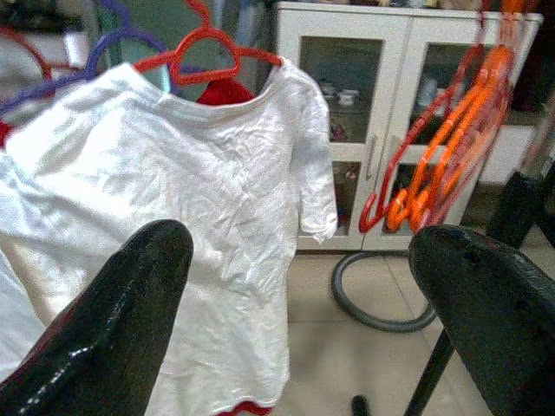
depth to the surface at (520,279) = 66 millimetres
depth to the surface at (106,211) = 267 millimetres
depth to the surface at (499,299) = 69 millimetres
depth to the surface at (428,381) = 572 millimetres
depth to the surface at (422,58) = 1021 millimetres
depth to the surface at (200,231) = 375 millimetres
